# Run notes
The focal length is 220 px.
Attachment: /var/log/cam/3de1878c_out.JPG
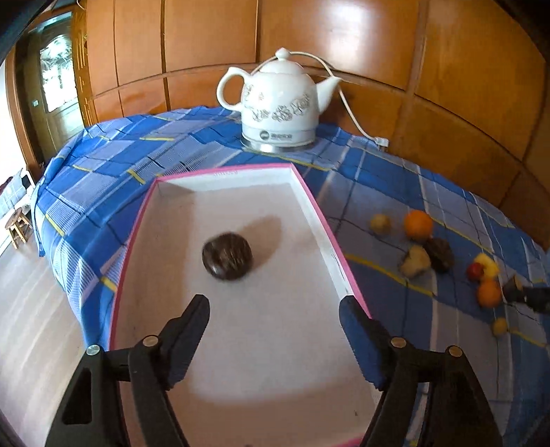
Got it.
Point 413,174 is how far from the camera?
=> The depth is 38.1 cm.
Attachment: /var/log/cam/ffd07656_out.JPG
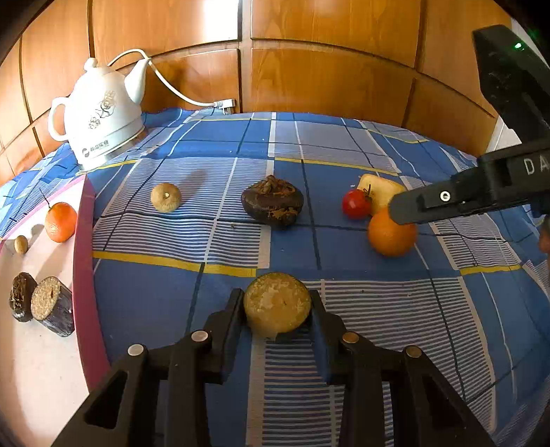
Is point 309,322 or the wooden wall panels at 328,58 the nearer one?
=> Point 309,322, it seems.
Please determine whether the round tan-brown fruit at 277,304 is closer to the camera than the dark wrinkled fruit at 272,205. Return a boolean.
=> true
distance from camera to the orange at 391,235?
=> 13.5 cm.
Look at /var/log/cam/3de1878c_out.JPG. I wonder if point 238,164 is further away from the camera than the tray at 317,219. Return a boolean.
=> true
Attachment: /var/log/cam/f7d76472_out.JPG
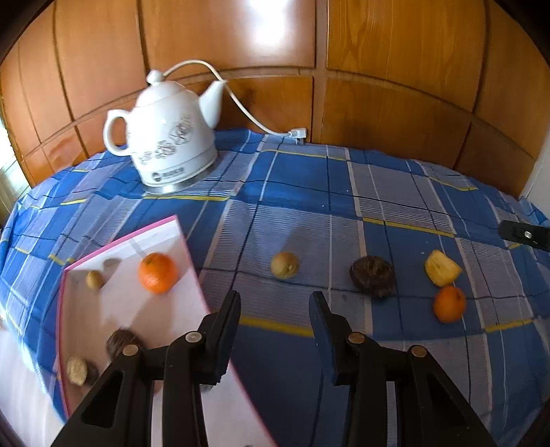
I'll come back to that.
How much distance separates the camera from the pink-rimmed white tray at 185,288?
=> 19.6 cm.
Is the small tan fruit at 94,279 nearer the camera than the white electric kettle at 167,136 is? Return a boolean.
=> true
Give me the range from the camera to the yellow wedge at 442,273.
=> I'd say 18.5 cm.
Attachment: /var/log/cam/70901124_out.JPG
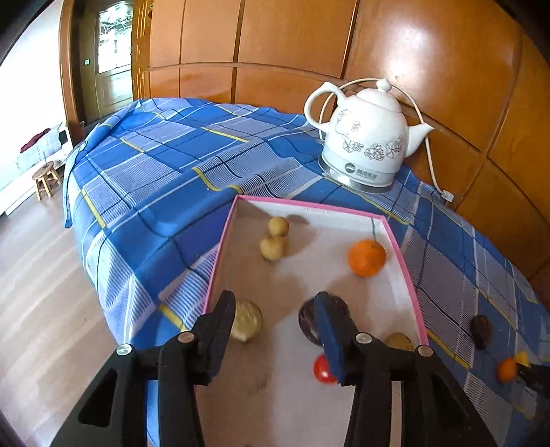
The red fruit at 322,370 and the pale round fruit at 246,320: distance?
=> approx 6.8 cm
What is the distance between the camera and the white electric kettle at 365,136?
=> It's 29.4 cm away.
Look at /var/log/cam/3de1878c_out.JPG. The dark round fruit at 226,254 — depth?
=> It's 17.3 cm away.
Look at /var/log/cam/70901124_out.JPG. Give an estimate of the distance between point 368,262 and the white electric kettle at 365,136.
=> It comes to 20.6 cm.
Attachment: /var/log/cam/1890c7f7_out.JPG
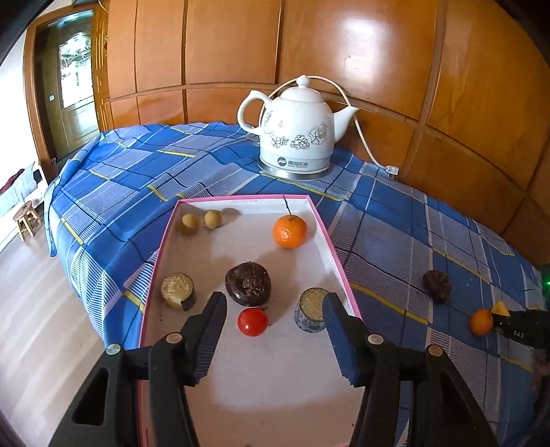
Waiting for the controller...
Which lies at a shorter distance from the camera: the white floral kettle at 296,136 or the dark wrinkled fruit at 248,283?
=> The dark wrinkled fruit is closer to the camera.
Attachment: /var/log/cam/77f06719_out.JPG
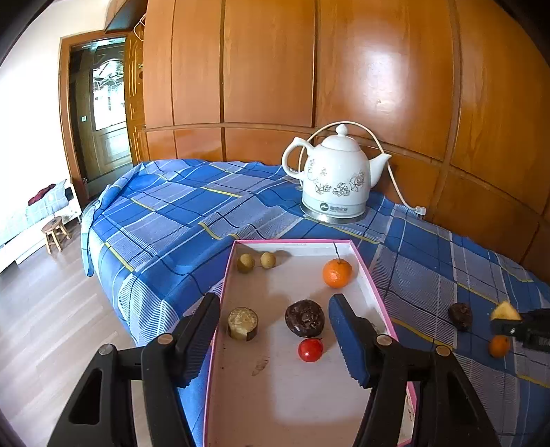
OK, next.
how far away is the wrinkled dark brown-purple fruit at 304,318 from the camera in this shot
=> The wrinkled dark brown-purple fruit at 304,318 sits about 21.3 cm away.
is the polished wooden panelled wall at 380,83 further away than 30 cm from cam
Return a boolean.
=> true
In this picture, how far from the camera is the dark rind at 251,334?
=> Somewhere near 20.7 cm.
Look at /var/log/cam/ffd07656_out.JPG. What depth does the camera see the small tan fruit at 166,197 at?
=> Somewhere near 15.9 cm.
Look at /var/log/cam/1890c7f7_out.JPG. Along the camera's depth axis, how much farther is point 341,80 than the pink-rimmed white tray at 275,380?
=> 28.1 cm.
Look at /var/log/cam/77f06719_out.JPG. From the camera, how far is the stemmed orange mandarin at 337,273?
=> 26.9 cm, roughly.
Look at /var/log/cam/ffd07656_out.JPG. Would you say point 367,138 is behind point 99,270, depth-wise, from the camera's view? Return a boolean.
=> true
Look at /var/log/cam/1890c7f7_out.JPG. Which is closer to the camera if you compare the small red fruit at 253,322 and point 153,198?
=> The small red fruit at 253,322 is in front.
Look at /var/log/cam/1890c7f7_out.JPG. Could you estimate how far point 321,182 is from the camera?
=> That's 40.1 cm.
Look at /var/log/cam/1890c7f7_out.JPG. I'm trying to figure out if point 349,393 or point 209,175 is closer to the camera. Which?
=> Point 349,393 is closer.
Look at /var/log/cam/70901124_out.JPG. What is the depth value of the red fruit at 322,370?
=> 12.5 cm or so.
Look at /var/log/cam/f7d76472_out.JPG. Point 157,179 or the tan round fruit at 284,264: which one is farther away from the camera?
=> I'd go with point 157,179.
